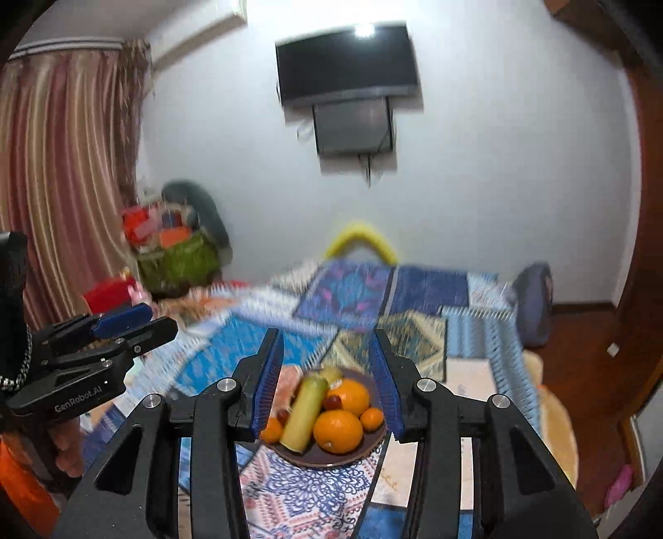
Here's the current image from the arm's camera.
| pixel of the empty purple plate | can't see any empty purple plate |
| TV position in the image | x=346, y=69 |
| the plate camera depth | 0.27 m |
